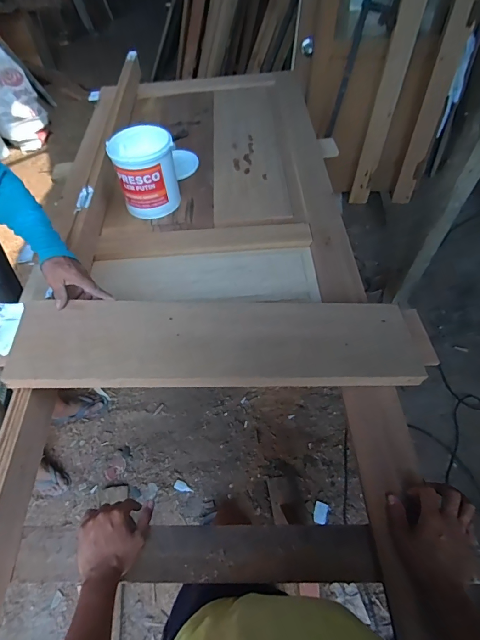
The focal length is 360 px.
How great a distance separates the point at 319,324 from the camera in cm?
74.7

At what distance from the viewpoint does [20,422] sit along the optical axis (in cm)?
60.9

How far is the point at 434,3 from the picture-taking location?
208.3cm

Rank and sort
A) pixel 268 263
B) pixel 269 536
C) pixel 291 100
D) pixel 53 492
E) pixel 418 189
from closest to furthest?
pixel 269 536, pixel 268 263, pixel 53 492, pixel 291 100, pixel 418 189

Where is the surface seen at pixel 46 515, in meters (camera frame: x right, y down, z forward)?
(-0.772, 0.781, 1.329)

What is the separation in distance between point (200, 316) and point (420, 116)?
2.405 m

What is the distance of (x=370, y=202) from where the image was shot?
263.2 cm

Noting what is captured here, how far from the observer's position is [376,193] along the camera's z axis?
2.624 meters

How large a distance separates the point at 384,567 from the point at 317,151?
1.230 metres

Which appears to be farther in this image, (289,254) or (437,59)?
(437,59)

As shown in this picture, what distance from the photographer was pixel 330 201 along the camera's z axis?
111.4 centimetres

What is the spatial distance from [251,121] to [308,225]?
639 millimetres

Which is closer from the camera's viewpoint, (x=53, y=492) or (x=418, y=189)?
(x=53, y=492)

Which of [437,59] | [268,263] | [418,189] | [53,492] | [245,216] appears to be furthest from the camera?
[418,189]

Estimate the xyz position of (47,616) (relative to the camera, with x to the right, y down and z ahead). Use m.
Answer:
(-0.663, 1.021, 1.123)

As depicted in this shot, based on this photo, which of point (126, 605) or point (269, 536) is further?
point (126, 605)

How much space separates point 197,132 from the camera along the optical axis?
143.5 centimetres

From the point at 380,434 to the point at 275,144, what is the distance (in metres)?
1.077

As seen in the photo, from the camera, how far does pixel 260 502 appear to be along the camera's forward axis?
1.344m

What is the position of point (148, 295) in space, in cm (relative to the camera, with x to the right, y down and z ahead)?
(-23.9, -6.2, 91.7)

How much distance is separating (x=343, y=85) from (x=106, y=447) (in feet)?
7.875

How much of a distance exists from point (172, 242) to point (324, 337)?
1.862 feet

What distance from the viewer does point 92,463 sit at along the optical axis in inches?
57.03
